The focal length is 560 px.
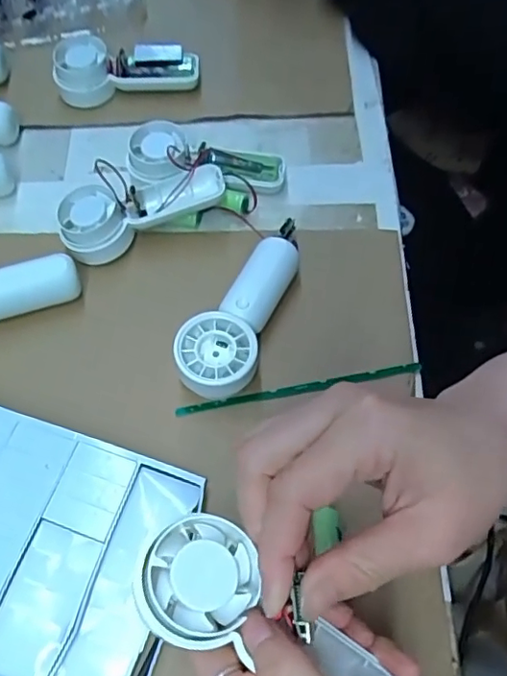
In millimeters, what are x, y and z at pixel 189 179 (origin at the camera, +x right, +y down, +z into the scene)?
(-45, -102, 384)

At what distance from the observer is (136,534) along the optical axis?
28.3cm

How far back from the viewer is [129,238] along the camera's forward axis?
384 millimetres

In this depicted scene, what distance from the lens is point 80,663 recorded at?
0.820ft

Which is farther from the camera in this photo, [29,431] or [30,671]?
[29,431]

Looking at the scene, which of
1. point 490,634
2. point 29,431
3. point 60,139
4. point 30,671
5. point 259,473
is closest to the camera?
point 259,473

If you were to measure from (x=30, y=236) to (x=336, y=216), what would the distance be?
215 mm

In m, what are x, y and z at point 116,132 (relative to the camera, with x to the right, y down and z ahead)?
(-0.109, -0.156, 0.449)

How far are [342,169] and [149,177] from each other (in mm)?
139

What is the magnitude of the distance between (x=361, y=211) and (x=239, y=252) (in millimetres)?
88

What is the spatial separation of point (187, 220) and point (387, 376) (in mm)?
169

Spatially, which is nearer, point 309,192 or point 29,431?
point 29,431

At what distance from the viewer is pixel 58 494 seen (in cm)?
28.2

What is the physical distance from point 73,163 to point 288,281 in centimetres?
19.9

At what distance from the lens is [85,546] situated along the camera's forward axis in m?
0.274

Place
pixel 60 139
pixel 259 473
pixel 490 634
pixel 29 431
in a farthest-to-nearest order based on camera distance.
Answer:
1. pixel 60 139
2. pixel 490 634
3. pixel 29 431
4. pixel 259 473

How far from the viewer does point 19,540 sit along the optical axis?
26.9 centimetres

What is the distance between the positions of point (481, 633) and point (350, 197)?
0.306 metres

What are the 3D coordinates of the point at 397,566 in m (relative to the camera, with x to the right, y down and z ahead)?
(0.048, 0.079, 0.191)

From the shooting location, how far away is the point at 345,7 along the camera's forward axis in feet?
1.657

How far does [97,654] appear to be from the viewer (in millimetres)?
254

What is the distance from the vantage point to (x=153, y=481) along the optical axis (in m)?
0.296
